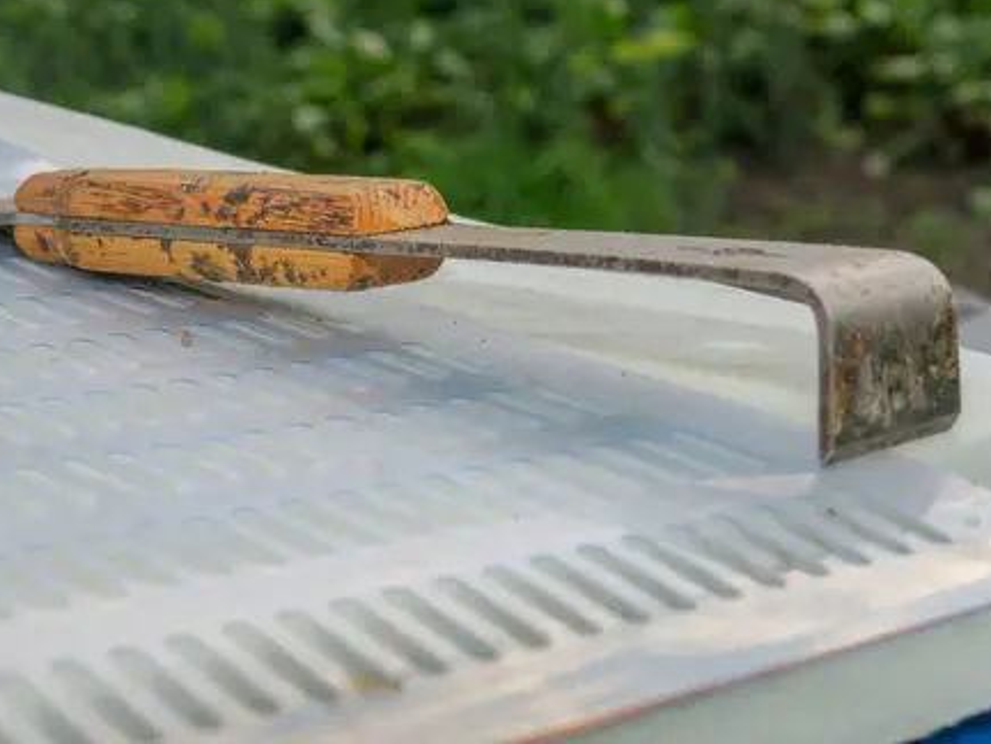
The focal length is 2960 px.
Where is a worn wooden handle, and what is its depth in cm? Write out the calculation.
Position in the image: (228, 212)
Edge pixels: (17, 207), (443, 221)
Apparent span = √((443 − 17)² + (221 − 207)²) = 426 px
Physical span ≈ 8.2 cm
Depth = focal length × physical span ÷ apparent span = 2960 × 8.2 ÷ 426 = 57.0 cm
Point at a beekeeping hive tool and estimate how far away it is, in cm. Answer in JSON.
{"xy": [423, 235], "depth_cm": 53.4}
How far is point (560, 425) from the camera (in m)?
0.51
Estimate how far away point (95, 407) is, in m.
0.52
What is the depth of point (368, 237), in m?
0.54
